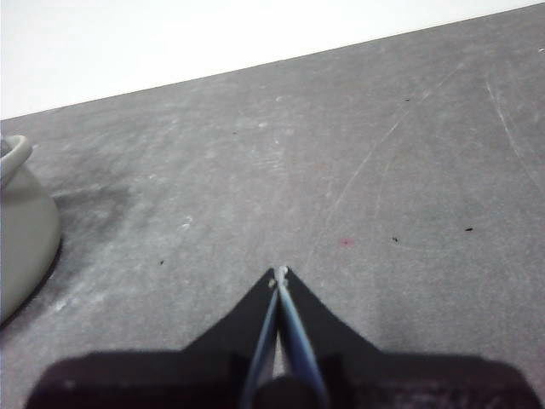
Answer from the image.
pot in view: yes
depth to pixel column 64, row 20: 712 mm
